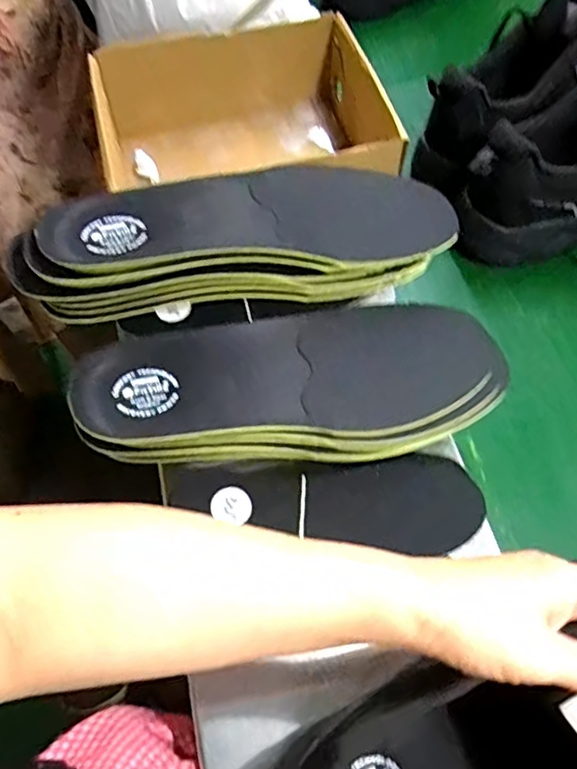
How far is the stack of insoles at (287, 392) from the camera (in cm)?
42.0
